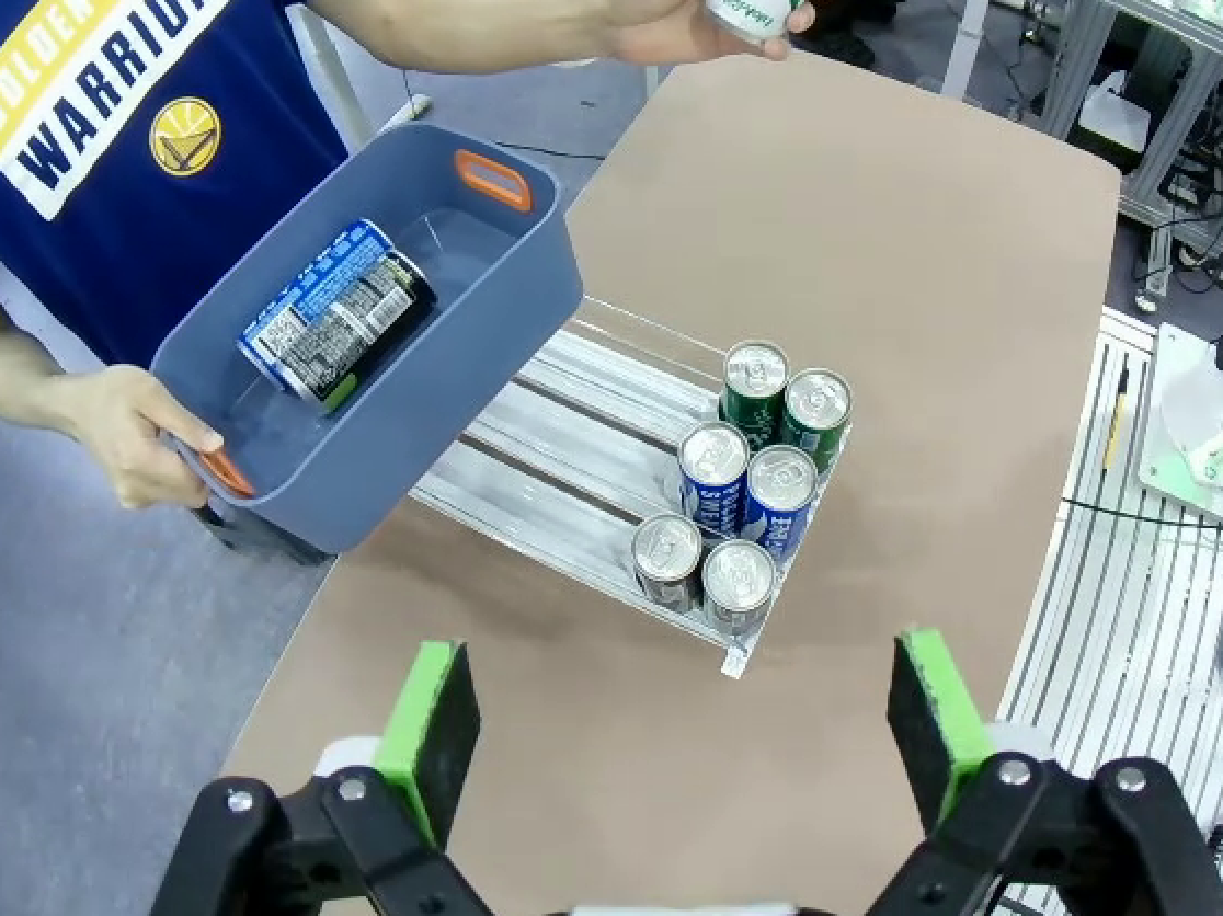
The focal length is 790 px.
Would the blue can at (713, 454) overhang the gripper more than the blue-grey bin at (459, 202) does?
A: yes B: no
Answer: B
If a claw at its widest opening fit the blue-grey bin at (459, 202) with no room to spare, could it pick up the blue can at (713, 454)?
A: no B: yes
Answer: B
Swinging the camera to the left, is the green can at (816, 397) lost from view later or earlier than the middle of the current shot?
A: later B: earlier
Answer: B
